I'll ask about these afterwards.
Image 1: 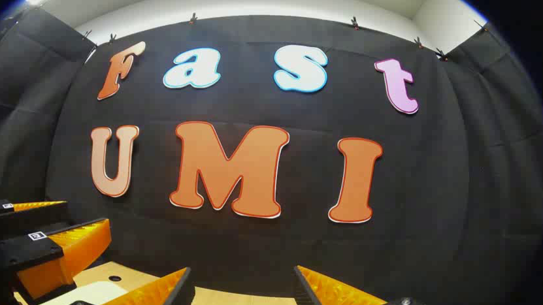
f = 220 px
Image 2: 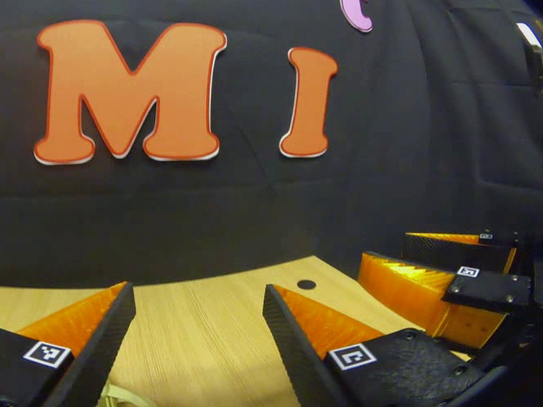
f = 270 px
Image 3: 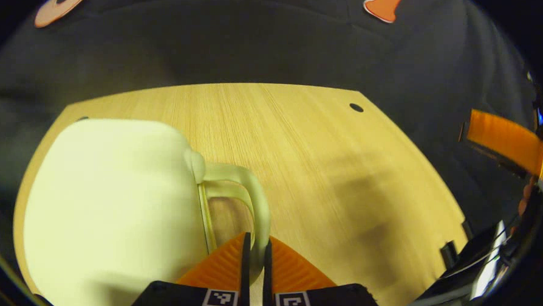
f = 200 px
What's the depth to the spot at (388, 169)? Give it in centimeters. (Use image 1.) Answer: It's roughly 63.2 centimeters from the lens.
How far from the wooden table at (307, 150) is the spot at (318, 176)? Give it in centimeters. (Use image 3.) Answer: I get 7.6 centimeters.
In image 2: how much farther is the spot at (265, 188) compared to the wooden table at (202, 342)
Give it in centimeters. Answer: The gap is 17.1 centimeters.
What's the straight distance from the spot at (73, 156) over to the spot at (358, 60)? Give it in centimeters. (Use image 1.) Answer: Straight line: 126.3 centimeters.
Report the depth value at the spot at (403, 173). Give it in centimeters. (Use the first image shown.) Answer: The spot at (403, 173) sits about 63.2 centimeters away.
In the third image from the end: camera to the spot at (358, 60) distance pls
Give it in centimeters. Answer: Approximately 70.9 centimeters.
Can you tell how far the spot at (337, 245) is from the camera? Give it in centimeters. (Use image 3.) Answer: The spot at (337, 245) sits about 26.6 centimeters away.
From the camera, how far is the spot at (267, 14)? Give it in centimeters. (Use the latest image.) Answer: It's about 36.8 centimeters away.
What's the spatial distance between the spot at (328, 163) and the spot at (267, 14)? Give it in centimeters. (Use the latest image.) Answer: Looks like 43.8 centimeters.
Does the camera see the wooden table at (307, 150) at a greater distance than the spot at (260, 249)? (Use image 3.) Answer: Yes
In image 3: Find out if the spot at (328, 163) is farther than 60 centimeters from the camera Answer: No
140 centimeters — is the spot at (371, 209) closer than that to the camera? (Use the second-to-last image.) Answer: Yes
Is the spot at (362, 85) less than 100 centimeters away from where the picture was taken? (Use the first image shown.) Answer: Yes
